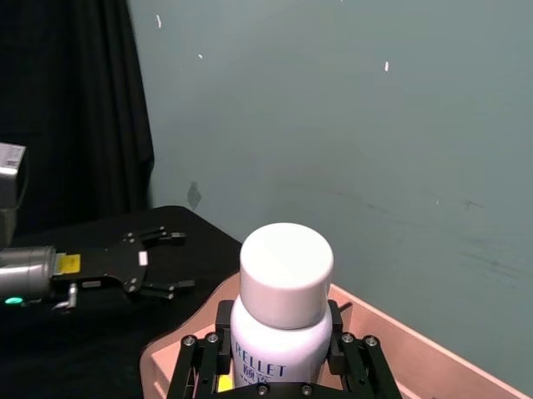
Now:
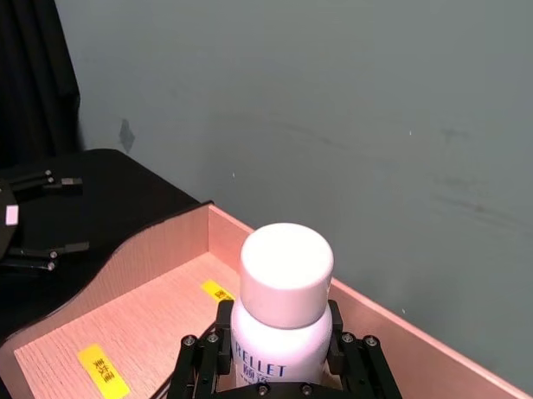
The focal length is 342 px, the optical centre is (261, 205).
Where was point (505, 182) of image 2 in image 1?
[517, 241]
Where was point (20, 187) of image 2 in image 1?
[144, 238]
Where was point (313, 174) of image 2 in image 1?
[360, 231]
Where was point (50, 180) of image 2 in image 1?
[163, 233]
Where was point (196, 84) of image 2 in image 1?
[261, 157]
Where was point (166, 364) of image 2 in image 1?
hidden
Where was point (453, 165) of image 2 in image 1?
[475, 227]
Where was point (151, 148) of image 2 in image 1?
[216, 207]
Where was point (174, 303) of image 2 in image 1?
hidden
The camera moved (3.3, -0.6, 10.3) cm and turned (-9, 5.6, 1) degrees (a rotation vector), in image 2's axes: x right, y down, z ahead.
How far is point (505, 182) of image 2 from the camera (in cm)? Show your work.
In image 1: (517, 241)
Lens distortion: small
With the camera's turn undone = (517, 241) rotated by (9, -5.6, -1) degrees = (468, 183)
Parallax in x = 468 - 505 = -37 px
Pixels from centre = 468 - 261 = 207 px
Depth = (focal length × move right - pixels from centre × move ahead) / parallax = (342 × 3.3 - 207 × 10.3) / (-37) = (1128.6 - 2132.1) / (-37) = -1003.5 / (-37) = 27.1 cm
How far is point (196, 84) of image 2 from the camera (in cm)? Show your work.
In image 1: (261, 157)
Lens distortion: small
With the camera's turn undone = (261, 157) rotated by (9, -5.6, -1) degrees = (225, 100)
Parallax in x = 225 - 196 = 29 px
Pixels from centre = 225 - 261 = -36 px
Depth = (focal length × move right - pixels from centre × move ahead) / parallax = (342 × 3.3 - (-36) × 10.3) / 29 = (1128.6 - (-370.8)) / 29 = 1499.4 / 29 = 51.7 cm
